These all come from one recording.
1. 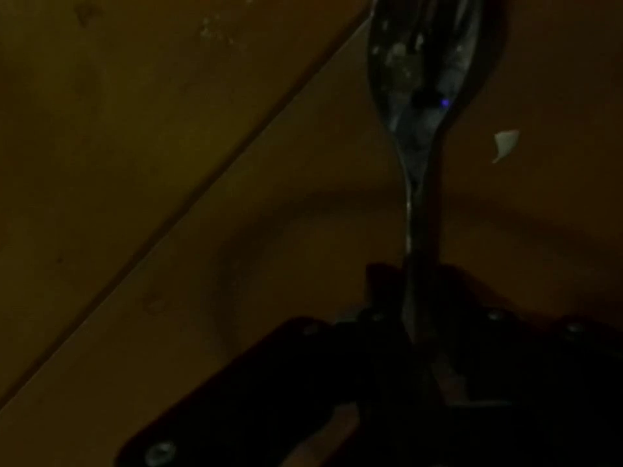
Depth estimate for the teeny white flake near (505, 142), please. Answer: 161 mm
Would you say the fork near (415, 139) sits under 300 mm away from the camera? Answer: yes
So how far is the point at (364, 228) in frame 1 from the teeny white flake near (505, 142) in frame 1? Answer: 57 mm
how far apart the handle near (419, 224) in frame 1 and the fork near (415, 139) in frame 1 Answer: 29 mm
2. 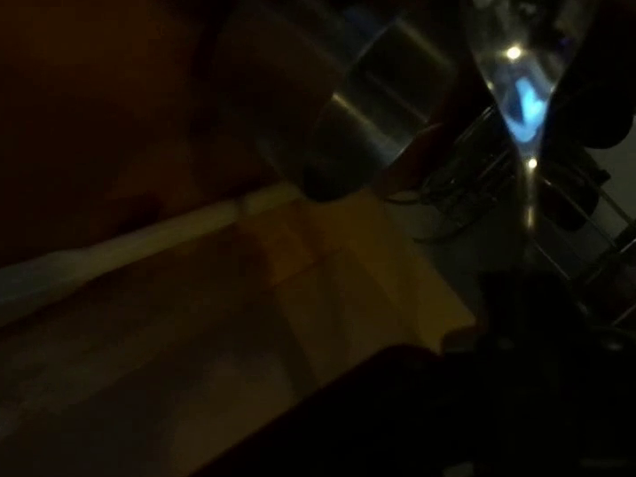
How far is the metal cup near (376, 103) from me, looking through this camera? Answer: 242 mm
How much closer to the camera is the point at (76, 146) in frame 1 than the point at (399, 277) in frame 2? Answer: 216 mm
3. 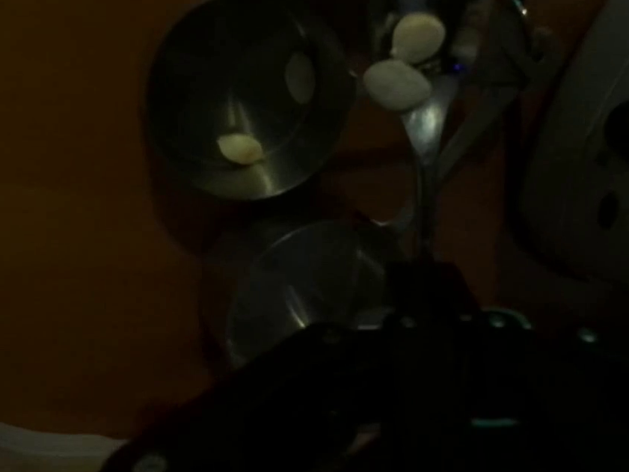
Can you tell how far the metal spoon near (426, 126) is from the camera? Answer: 143 mm
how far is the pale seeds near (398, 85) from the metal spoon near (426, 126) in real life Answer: 14 mm
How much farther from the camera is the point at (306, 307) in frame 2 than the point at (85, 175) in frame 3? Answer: 122 mm
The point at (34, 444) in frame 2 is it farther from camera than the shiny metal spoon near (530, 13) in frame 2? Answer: yes
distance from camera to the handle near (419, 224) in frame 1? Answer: 159 mm
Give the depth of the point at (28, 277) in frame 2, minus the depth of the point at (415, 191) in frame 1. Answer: 101 mm
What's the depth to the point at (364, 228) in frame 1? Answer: 166 mm
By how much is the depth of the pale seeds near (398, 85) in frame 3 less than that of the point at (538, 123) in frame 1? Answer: 23 mm
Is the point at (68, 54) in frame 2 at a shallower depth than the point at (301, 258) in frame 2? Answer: yes
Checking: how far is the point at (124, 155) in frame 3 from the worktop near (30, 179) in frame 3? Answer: 35 mm
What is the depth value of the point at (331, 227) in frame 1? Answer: 165 mm
